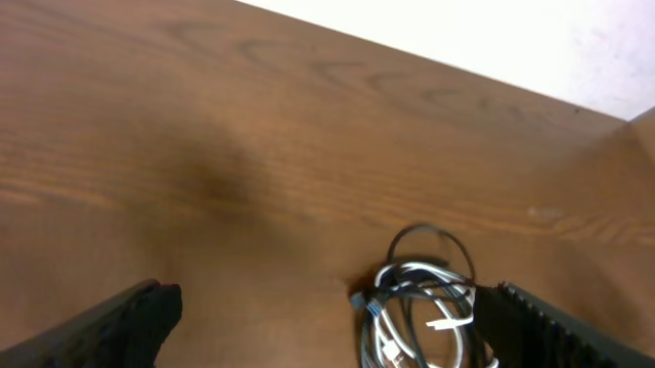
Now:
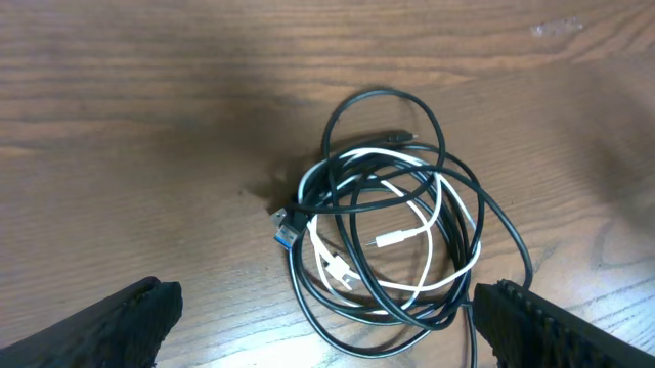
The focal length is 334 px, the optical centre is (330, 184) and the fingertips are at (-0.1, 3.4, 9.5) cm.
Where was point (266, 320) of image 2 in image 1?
out of view
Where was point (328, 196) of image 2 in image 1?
[396, 289]
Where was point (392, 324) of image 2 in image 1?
out of view
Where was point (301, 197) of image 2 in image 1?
[378, 285]
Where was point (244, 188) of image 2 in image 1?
[334, 275]
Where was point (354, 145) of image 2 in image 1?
[411, 260]
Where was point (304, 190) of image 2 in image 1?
[380, 281]
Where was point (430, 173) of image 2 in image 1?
[467, 288]
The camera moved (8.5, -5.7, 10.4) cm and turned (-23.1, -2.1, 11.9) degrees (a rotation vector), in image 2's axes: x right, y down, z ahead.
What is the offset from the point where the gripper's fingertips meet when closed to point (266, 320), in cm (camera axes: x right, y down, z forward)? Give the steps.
In image 1: out of view, so can't triangulate
Estimated depth ≈ 23.6 cm
Right of the camera = (x - centre x) × depth / focal length = (266 - 330) × 23.6 / 334 = -4.5 cm
Down from the camera = (y - centre y) × depth / focal length = (320 - 184) × 23.6 / 334 = 9.6 cm
From the fingertips = (right, down, depth) - fingertips = (-4.5, 9.6, 23.6) - (-0.1, 3.4, 9.5) = (-4.4, 6.2, 14.1) cm
Is that point where the fingertips would close? no
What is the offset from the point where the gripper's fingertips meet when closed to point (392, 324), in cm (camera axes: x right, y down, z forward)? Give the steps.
In image 1: out of view, so can't triangulate
Estimated depth ≈ 25.2 cm
Right of the camera = (x - centre x) × depth / focal length = (392 - 330) × 25.2 / 334 = 4.7 cm
Down from the camera = (y - centre y) × depth / focal length = (324 - 184) × 25.2 / 334 = 10.6 cm
From the fingertips = (right, down, depth) - fingertips = (4.7, 10.6, 25.2) - (-0.1, 3.4, 9.5) = (4.8, 7.2, 15.7) cm
Is that point where the fingertips would close? no
